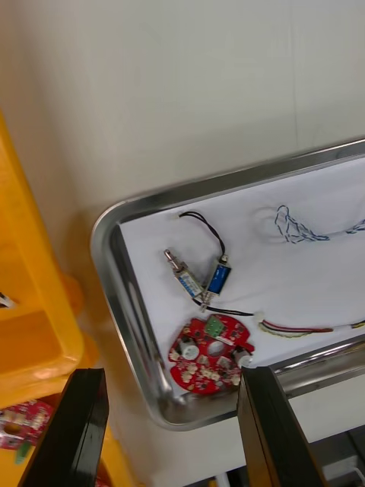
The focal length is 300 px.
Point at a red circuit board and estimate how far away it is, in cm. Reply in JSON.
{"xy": [214, 367], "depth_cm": 31.2}
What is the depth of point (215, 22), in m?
0.215
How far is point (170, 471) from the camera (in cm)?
37.9
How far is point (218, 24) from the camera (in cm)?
21.6
